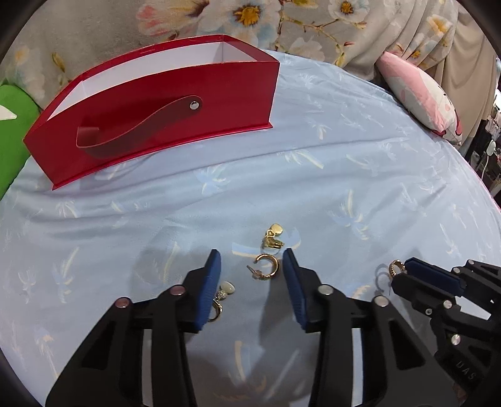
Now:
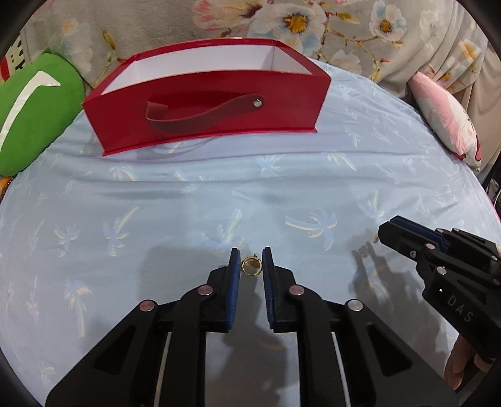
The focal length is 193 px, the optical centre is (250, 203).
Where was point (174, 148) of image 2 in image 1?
[114, 172]
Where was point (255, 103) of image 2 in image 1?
[192, 106]
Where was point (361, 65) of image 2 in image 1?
[324, 51]
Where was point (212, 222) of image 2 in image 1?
[147, 260]
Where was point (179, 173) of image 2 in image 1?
[115, 203]
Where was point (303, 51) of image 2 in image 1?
[258, 43]
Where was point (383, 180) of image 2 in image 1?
[357, 174]
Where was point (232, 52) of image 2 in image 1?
[179, 55]
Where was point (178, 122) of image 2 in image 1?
[107, 146]
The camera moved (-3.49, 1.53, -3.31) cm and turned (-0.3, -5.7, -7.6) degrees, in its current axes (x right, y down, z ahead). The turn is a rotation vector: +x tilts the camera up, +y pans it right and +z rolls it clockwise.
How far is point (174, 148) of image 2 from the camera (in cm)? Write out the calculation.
In image 1: (114, 172)
Lens distortion: too large to triangulate
Depth by eye ≈ 22.3 cm
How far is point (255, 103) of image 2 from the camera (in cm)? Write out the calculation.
In image 1: (192, 106)
Lens distortion: too large to triangulate
Depth by eye ≈ 21.6 cm
